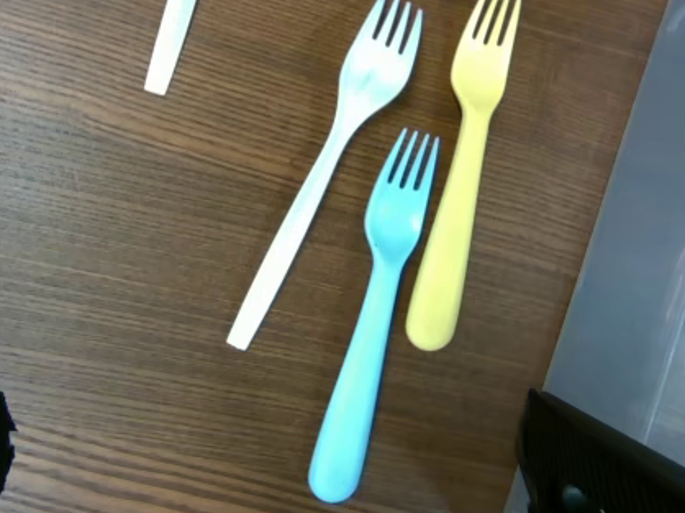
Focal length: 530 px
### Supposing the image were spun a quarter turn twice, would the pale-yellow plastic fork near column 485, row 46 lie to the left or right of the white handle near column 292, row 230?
left

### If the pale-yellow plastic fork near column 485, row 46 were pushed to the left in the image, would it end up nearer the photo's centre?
yes

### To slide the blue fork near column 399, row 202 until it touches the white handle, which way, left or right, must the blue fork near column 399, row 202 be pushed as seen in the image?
left

